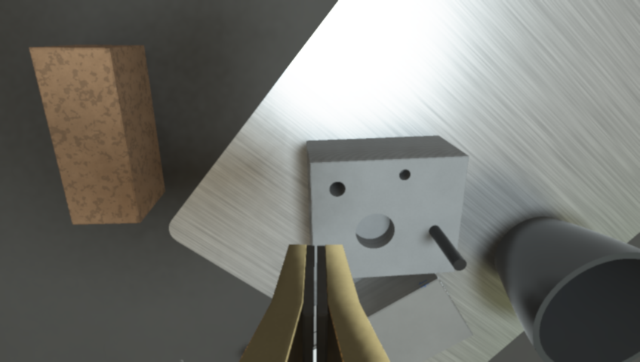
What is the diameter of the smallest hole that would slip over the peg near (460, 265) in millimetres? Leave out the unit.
7

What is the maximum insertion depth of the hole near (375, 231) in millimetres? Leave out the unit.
12

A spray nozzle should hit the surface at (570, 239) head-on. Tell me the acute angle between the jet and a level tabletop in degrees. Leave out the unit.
10

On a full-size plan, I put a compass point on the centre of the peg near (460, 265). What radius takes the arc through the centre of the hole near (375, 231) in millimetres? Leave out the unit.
37

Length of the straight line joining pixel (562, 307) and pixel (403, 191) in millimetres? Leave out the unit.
179

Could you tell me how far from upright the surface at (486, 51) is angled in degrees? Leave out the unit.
90

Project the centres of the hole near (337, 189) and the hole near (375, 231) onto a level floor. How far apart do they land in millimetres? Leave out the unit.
37

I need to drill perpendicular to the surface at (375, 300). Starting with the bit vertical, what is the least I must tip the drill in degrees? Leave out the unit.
90

